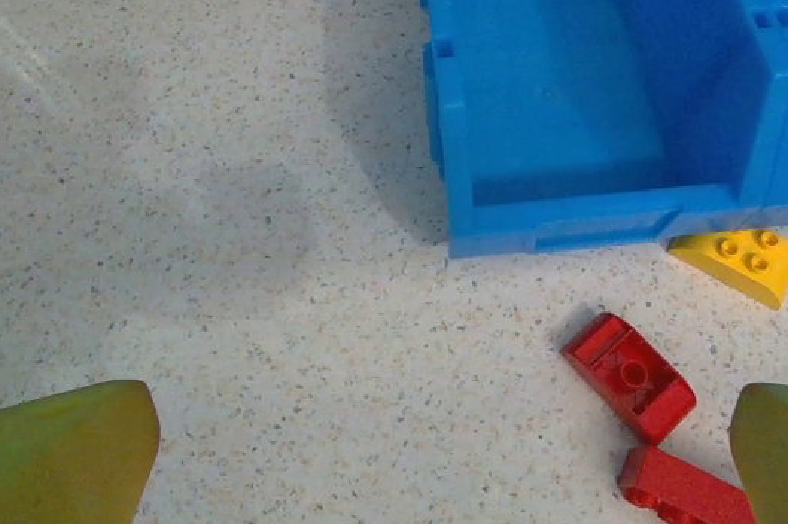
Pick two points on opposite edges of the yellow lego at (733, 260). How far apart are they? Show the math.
Actual size ≈ 3.1 cm
Opposite edges: (722, 282), (749, 230)
Size in pixels = √((749 − 722)² + (282 − 230)²) = 59 px
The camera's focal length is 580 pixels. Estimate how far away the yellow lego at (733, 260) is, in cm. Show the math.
Distance = focal length × actual size ÷ size in pixels = 580 × 3.1 ÷ 59 = 30.5 cm
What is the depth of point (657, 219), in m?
0.288
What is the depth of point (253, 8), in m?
0.416
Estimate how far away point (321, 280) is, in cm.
32.6
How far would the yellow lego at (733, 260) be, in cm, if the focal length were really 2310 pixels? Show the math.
Distance = focal length × actual size ÷ size in pixels = 2310 × 3.1 ÷ 59 = 121.4 cm
